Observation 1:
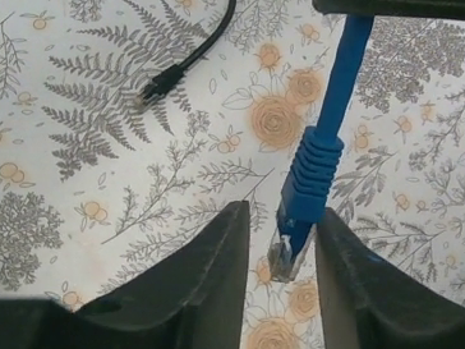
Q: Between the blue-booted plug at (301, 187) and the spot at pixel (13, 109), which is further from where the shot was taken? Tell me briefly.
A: The spot at pixel (13, 109) is deeper.
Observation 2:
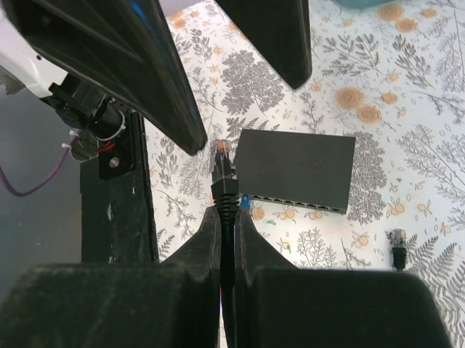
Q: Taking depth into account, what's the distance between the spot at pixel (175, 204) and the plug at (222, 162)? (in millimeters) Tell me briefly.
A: Just about 314 mm.
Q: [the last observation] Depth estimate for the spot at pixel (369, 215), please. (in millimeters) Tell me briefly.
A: Approximately 352 mm.
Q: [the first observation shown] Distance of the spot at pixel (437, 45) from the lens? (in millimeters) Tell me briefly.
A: Looks like 453 mm.
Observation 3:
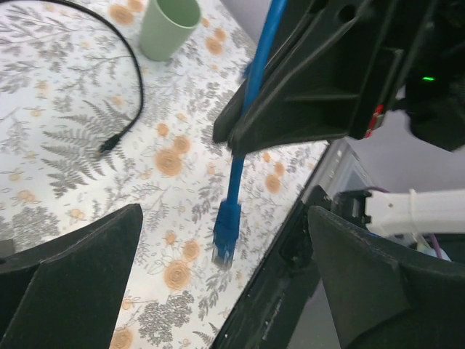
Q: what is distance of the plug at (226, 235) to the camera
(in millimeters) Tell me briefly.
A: Estimated at 156 mm.
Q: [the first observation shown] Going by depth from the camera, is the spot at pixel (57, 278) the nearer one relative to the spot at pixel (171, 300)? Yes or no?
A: No.
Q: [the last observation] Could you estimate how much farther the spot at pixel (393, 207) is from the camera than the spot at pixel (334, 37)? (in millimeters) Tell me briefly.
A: 307 mm more distance.
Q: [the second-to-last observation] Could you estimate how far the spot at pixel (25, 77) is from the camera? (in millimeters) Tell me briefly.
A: 365 mm.
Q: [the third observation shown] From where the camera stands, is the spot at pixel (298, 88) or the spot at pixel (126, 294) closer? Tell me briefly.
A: Closer: the spot at pixel (298, 88)
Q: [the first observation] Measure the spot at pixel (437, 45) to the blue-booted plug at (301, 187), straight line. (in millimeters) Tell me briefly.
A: Best guess: 395 mm.
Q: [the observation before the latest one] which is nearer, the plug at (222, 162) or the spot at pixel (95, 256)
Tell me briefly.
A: That's the plug at (222, 162).
